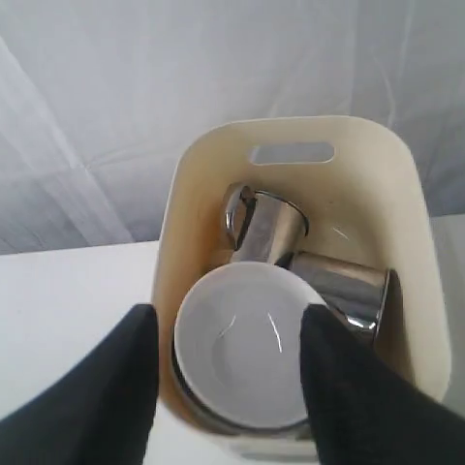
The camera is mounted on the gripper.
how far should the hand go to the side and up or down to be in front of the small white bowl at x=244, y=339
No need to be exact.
0.01 m right / 0.12 m down.

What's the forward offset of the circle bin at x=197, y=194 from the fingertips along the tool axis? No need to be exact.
0.27 m.

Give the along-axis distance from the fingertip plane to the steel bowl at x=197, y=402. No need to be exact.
0.13 m.

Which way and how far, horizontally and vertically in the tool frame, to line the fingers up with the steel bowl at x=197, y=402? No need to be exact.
0.02 m left / 0.14 m down.

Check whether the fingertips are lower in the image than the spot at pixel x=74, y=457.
No.

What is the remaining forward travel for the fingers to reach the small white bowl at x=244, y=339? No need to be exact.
0.17 m.

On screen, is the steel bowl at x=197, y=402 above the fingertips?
No.

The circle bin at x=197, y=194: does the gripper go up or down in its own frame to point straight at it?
Down.

